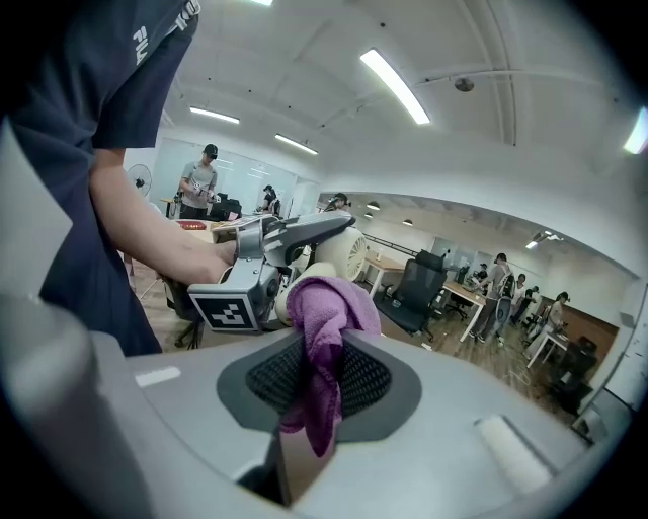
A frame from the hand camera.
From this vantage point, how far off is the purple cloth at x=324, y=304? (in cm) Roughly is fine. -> 10 cm
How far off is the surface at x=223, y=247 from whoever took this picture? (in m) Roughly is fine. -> 0.16 m
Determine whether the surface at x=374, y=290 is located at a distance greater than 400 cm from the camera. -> nope
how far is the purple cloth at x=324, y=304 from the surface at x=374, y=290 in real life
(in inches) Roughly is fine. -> 88 in
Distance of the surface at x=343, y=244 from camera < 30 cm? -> yep
